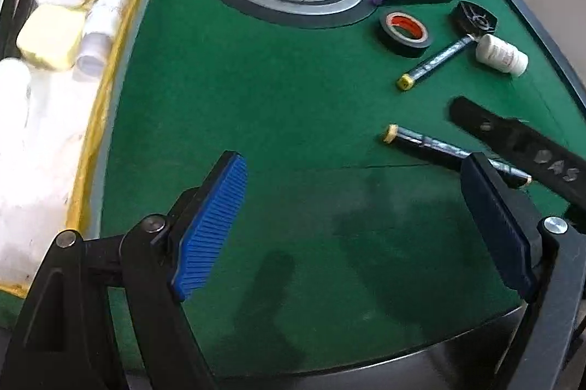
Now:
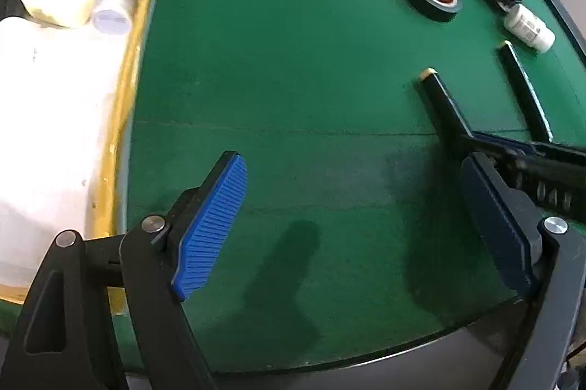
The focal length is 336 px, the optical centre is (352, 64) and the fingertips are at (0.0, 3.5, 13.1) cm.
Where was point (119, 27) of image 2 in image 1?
[99, 71]
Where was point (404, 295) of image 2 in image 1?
[381, 315]
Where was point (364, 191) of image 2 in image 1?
[338, 220]
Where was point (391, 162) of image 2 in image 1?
[363, 193]
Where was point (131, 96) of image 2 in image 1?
[103, 131]
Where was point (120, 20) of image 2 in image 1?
[99, 65]
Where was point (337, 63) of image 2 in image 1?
[299, 102]
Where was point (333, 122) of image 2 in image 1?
[297, 157]
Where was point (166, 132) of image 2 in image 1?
[138, 169]
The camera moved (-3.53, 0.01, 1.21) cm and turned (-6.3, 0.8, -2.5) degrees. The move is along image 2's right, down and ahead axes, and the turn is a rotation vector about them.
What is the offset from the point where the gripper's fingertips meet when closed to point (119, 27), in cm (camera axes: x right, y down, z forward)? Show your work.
Match in image 1: (99, 71)
Lens distortion: too large to triangulate
Depth by eye ≈ 16.9 cm
Right of the camera ≈ -14.3 cm
Down from the camera ≈ -2.3 cm
From the fingertips = (right, down, depth) - fingertips = (-14.3, -2.3, 16.9) - (0.0, 3.5, 13.1) = (-14.3, -5.8, 3.8) cm
Is that point where the fingertips would close? no
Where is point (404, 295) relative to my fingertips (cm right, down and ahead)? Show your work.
Match in image 1: (381, 315)
Lens distortion: too large to triangulate
Depth by eye ≈ 15.6 cm
Right of the camera ≈ 2.9 cm
Down from the camera ≈ 13.1 cm
From the fingertips = (right, down, depth) - fingertips = (2.9, 13.1, 15.6) - (0.0, 3.5, 13.1) = (2.9, 9.6, 2.5) cm
Is that point where the fingertips would close? no
